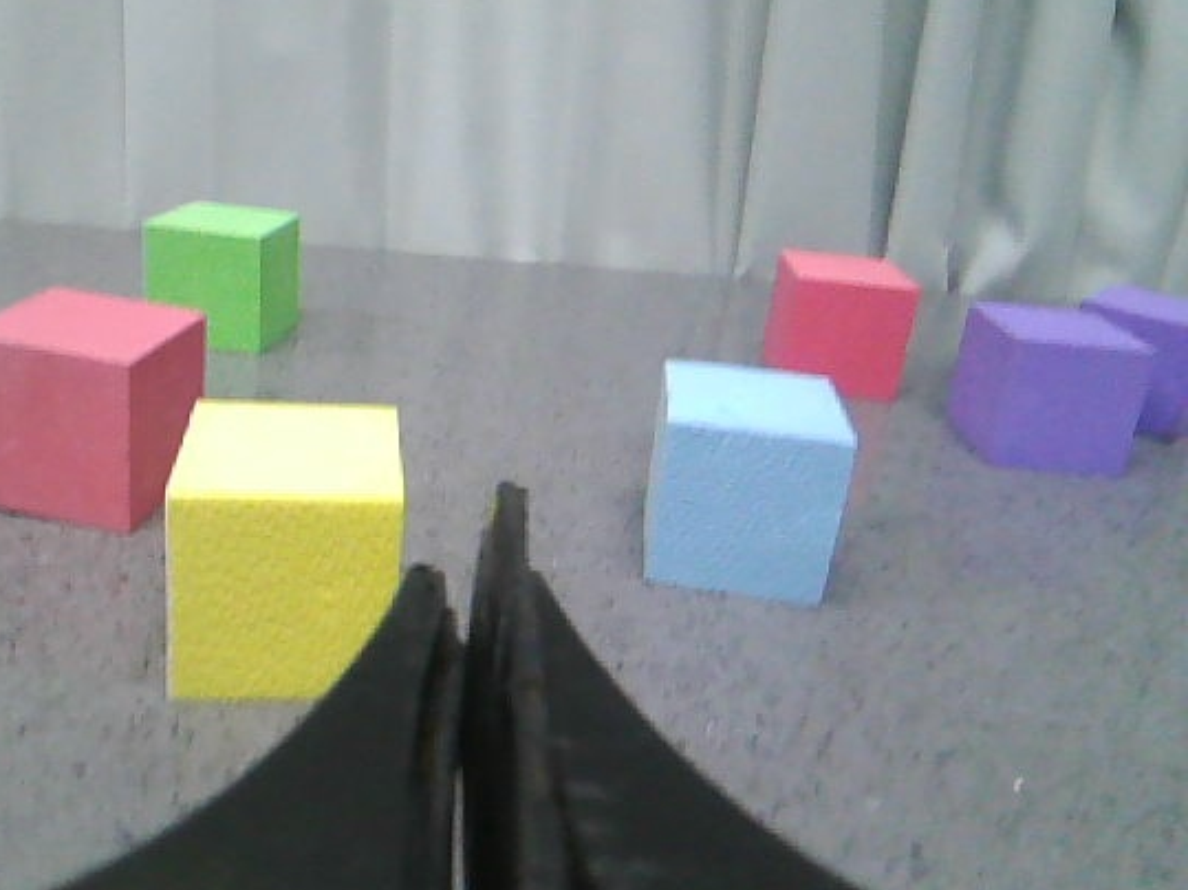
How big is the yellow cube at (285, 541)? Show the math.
Actual size ≈ 8.5 cm
Endpoints: (285, 404), (285, 697)
Size in pixels = 697 - 404 = 293 px
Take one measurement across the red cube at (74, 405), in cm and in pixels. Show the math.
Actual size ≈ 8.5 cm
Endpoints: (55, 518), (94, 293)
Size in pixels = √((94 - 55)² + (518 - 293)²) = 228 px
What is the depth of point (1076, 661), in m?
0.344
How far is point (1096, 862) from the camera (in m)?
0.261
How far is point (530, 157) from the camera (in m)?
0.767
